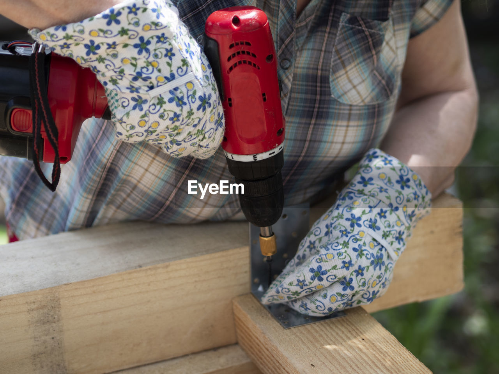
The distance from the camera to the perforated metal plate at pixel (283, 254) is 68.5 centimetres.
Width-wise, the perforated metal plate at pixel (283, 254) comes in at 10.3 centimetres.
